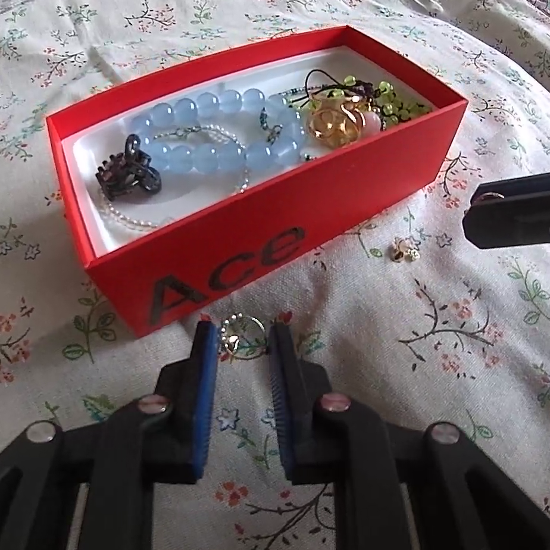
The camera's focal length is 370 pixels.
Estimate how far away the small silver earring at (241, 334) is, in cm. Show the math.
Actual size ≈ 1.9 cm
Edges: (241, 313), (243, 359)
Size in the image = √((243 − 241)² + (359 − 313)²) = 46 px
Distance from the camera = focal length × actual size / size in the image = 370 × 1.9 / 46 = 15.3 cm
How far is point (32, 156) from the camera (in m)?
0.196
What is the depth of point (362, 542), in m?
0.040
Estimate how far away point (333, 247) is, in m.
0.161
